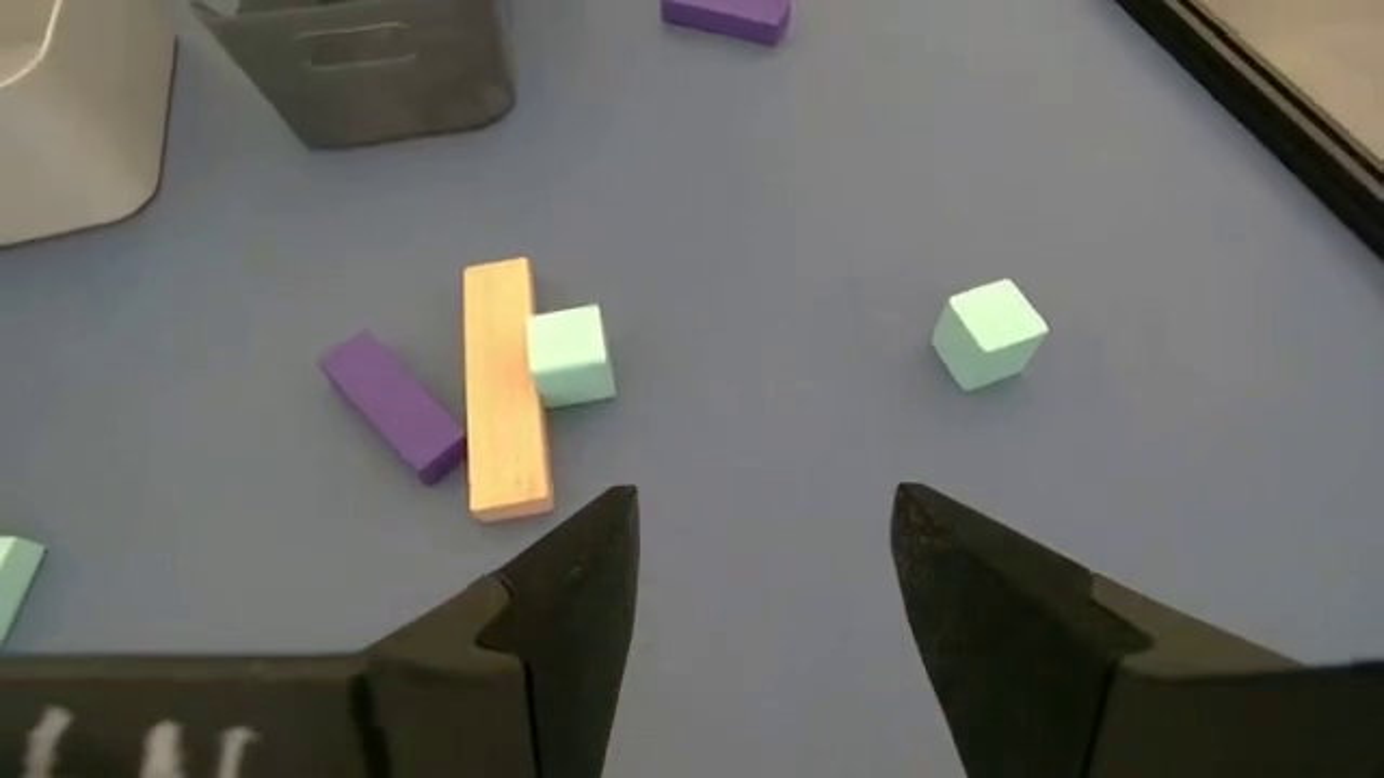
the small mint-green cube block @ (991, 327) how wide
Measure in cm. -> 4.0 centimeters
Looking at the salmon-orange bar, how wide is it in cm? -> 2.8 centimeters
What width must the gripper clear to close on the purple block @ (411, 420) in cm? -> 2.3 centimeters
